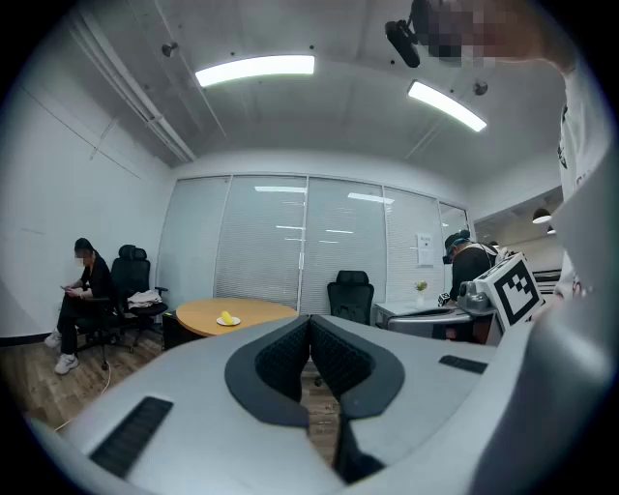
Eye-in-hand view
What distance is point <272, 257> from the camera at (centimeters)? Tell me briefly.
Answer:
Point <272, 257> appears at a camera distance of 172 centimeters.
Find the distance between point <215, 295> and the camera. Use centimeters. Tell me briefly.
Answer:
From the viewpoint of this photo, point <215, 295> is 160 centimeters away.
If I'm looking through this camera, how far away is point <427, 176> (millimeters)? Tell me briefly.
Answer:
Seen from the camera, point <427, 176> lies at a depth of 2060 millimeters.
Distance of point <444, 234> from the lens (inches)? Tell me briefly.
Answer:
Point <444, 234> sits 74 inches from the camera.
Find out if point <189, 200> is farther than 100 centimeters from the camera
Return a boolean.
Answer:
true
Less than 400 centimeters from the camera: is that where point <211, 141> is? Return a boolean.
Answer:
true
